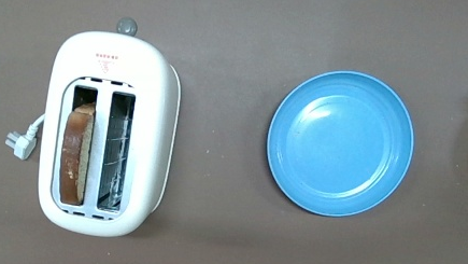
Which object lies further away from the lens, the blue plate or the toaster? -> That's the blue plate.
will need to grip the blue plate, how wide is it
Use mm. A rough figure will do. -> My estimate is 196 mm.
